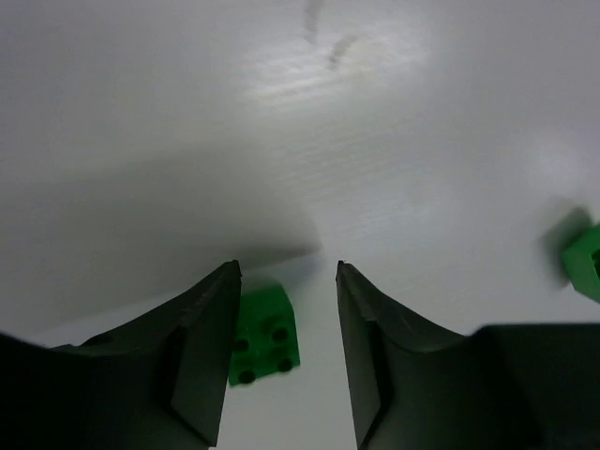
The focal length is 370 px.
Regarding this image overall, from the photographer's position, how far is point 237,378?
0.458 feet

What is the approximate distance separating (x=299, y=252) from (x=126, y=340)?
9.5 cm

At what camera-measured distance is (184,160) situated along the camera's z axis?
13.3 centimetres

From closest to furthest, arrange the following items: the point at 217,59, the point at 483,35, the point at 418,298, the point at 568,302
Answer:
1. the point at 217,59
2. the point at 483,35
3. the point at 418,298
4. the point at 568,302

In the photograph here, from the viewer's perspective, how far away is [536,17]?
154 millimetres

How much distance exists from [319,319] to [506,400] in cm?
14.7

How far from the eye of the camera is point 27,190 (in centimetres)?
12.2

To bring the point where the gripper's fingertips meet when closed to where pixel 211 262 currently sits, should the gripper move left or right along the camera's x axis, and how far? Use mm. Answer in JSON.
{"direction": "left", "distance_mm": 31}

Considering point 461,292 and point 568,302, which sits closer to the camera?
point 461,292

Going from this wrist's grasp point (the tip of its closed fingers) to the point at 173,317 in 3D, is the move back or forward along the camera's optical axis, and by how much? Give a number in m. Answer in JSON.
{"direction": "back", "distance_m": 0.060}

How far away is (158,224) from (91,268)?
0.098ft

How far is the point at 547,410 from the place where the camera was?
30mm

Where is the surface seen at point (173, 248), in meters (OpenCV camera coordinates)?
(-0.051, 0.009, 0.144)

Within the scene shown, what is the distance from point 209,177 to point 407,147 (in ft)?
0.276

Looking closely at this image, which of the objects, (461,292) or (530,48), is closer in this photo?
(530,48)

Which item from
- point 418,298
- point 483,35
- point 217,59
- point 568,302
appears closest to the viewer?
point 217,59

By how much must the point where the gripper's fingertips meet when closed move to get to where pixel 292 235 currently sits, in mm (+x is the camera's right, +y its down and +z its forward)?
(2, -14, 8)

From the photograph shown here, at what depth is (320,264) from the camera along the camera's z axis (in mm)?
166

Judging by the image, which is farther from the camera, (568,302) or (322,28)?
(568,302)

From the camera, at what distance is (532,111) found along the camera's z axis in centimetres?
17.1

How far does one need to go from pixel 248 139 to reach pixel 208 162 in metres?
0.017

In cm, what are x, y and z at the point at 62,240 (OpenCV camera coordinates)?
(-8.6, 0.5, 13.0)

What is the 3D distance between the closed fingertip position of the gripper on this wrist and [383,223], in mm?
51

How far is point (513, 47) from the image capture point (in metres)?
0.156

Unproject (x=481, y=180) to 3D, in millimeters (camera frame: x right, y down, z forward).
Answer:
(86, -22, 176)

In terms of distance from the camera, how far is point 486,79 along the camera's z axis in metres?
0.158

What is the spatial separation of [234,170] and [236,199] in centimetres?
1.2
